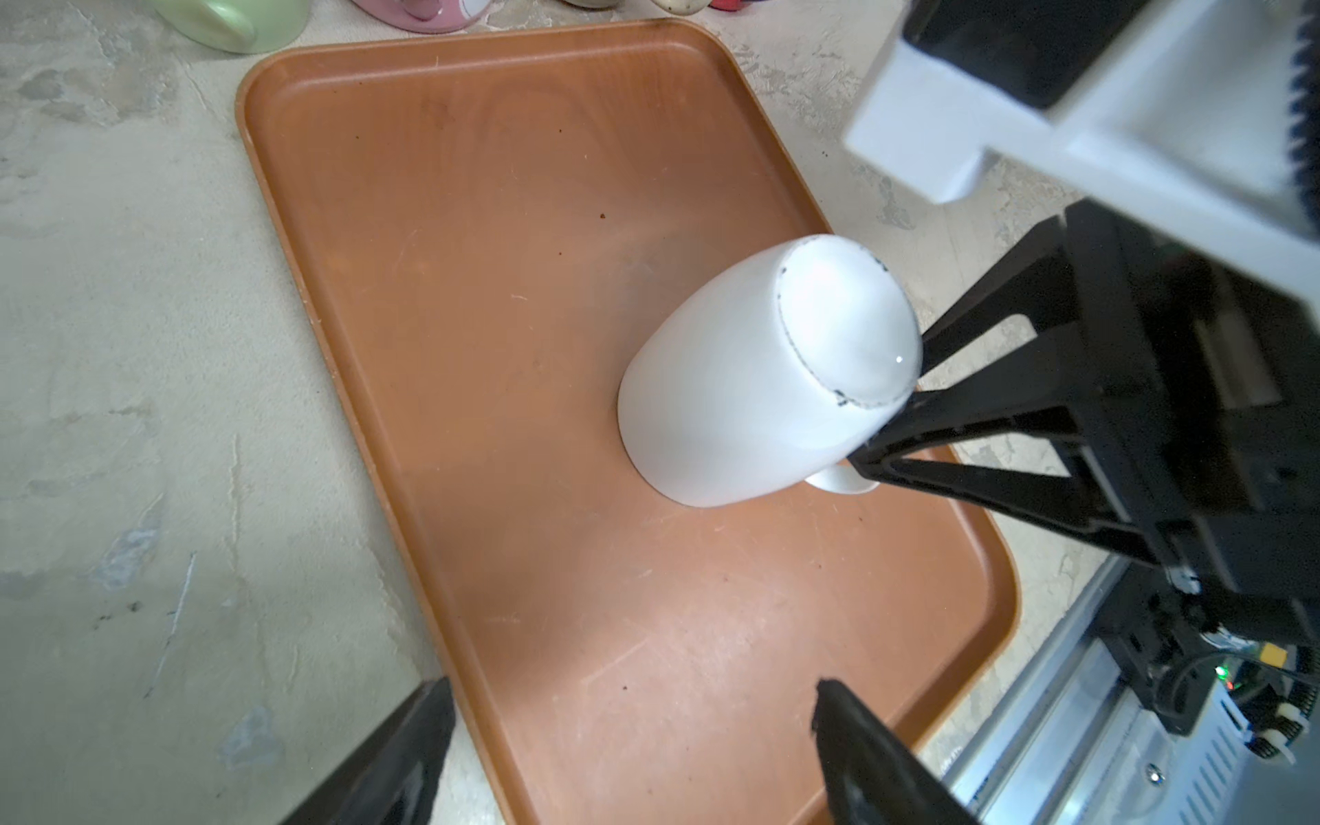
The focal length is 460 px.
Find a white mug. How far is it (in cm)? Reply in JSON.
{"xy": [777, 368], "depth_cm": 12.7}
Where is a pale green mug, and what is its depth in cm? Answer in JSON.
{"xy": [263, 29], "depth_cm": 20.6}
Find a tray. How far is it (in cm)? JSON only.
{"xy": [511, 190], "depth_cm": 22.9}
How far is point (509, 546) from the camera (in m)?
0.18
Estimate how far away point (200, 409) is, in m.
0.17
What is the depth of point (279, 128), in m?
0.20
